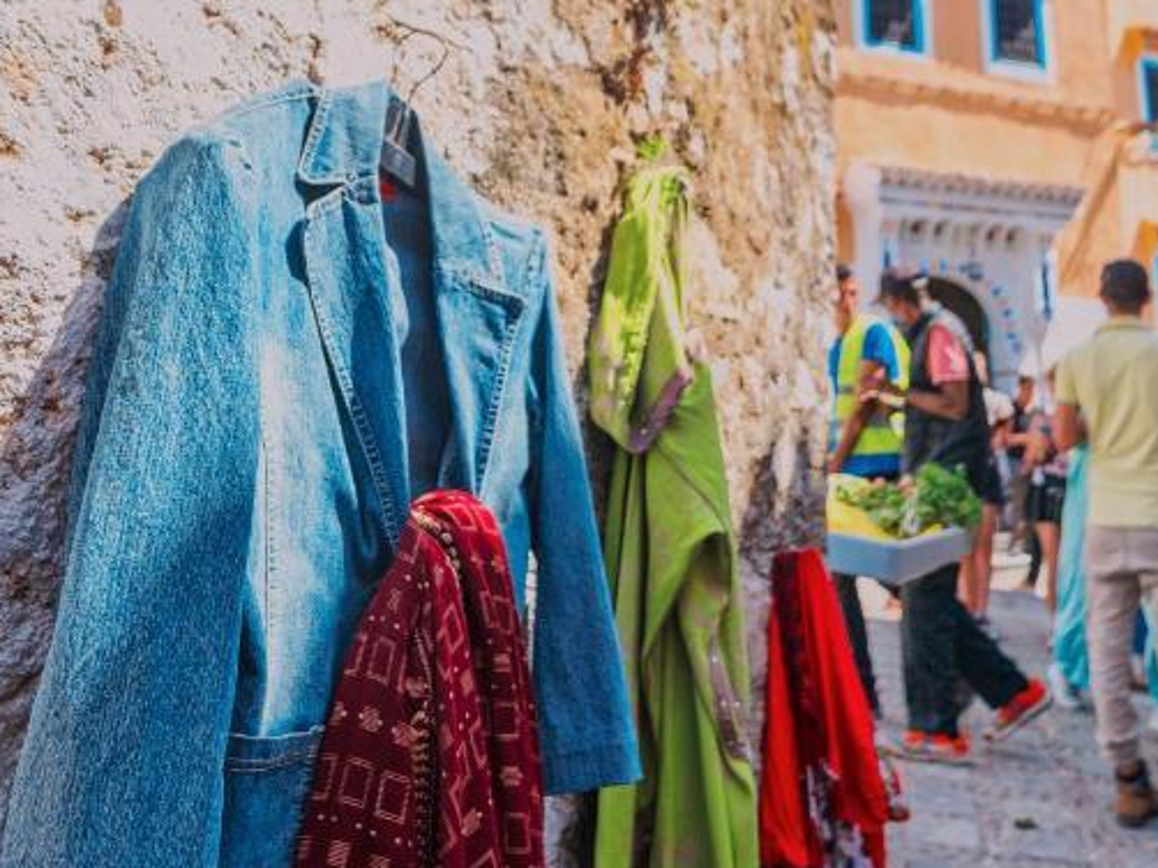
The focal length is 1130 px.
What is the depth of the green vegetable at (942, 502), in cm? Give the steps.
Endpoints: (912, 500), (982, 500)
Actual size ≈ 27.3 cm
Size in pixels = 982 - 912 = 70 px
Depth = focal length * actual size / size in pixels = 1130 * 27.3 / 70 = 440.7 cm
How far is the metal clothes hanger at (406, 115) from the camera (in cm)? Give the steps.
Endpoints: (417, 23), (408, 190)
Actual size ≈ 20.9 cm
Size in pixels = sqrt((417 - 408)^2 + (190 - 23)^2) = 167 px
Depth = focal length * actual size / size in pixels = 1130 * 20.9 / 167 = 141.4 cm
